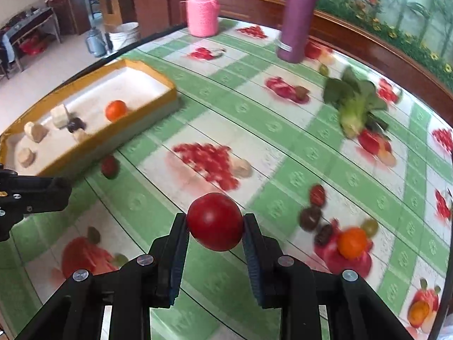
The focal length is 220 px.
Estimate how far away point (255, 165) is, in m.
0.260
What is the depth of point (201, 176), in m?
0.250
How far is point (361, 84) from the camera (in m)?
0.268
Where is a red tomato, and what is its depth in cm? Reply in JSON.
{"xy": [216, 222], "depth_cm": 10.6}
